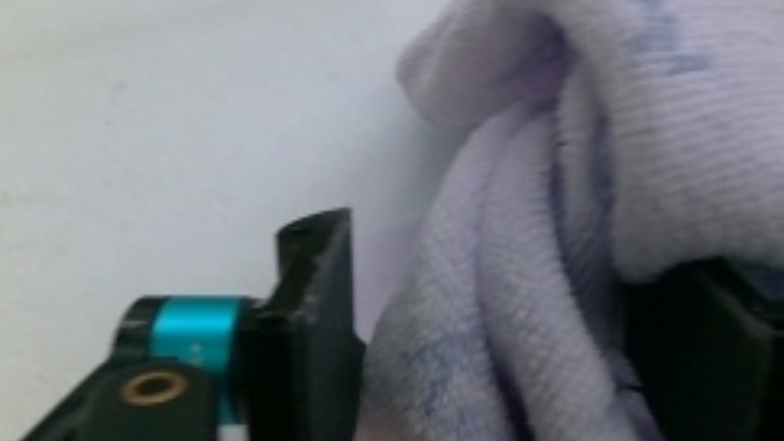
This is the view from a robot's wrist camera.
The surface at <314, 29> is 0 cm above the work surface.
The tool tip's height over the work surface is 5 cm.
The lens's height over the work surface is 14 cm.
